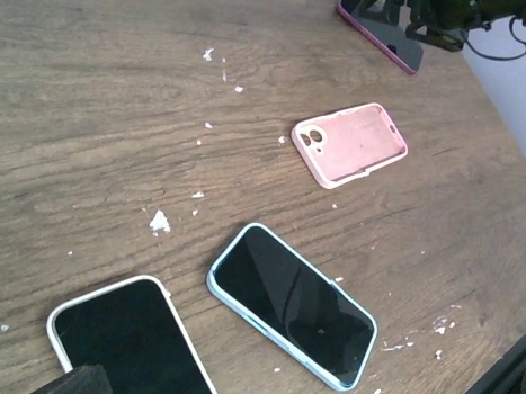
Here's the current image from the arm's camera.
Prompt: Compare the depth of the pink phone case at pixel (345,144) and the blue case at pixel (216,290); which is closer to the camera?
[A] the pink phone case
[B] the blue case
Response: B

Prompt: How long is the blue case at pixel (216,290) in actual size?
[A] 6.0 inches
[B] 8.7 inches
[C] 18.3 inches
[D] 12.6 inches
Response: A

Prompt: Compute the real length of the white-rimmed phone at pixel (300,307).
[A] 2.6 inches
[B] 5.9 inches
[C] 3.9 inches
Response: B

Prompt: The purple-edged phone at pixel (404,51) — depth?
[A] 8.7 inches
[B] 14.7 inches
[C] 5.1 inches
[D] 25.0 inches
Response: D

